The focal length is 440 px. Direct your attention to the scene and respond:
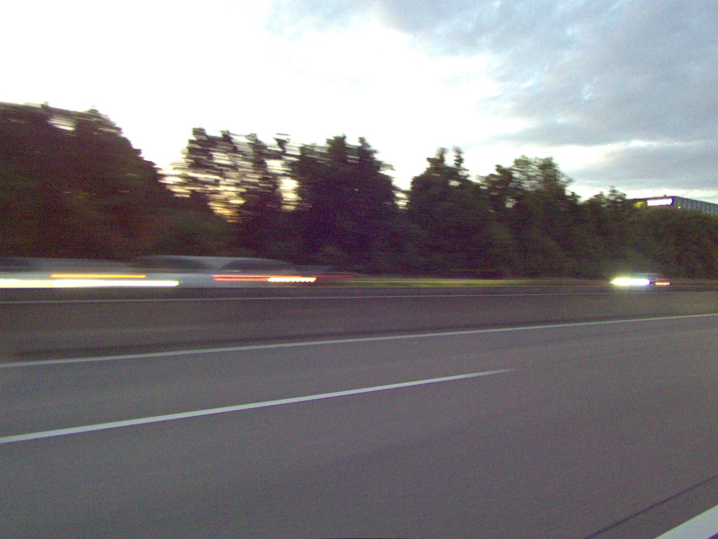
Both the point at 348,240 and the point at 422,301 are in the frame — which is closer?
the point at 422,301

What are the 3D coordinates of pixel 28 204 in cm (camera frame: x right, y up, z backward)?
(-1992, 376, -2715)

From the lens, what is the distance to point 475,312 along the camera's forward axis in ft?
39.7

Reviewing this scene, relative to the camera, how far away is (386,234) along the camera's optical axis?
44.5m

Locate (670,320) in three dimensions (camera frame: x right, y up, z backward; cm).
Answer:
(1040, -163, -1448)

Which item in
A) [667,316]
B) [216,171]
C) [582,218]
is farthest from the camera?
[582,218]

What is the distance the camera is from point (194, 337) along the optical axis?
27.6ft

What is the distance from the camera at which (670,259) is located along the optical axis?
6799 centimetres

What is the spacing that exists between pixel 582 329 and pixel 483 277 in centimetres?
3657

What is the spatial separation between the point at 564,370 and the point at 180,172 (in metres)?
35.7

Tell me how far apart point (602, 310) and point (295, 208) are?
2896 cm

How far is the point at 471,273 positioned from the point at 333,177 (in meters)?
17.9

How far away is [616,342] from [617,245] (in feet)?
206

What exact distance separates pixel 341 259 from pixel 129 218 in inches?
705

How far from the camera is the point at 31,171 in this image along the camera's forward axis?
93.9 feet

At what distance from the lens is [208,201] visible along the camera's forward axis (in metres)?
36.9

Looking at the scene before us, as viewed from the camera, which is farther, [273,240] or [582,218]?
[582,218]

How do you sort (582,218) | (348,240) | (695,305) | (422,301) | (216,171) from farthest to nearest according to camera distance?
1. (582,218)
2. (348,240)
3. (216,171)
4. (695,305)
5. (422,301)

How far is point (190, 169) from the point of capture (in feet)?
121

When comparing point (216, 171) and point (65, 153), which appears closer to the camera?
point (65, 153)

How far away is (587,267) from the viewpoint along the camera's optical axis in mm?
55947

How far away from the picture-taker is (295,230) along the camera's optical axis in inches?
1547

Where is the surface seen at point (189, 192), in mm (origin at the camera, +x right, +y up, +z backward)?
(-13926, 6119, -36813)
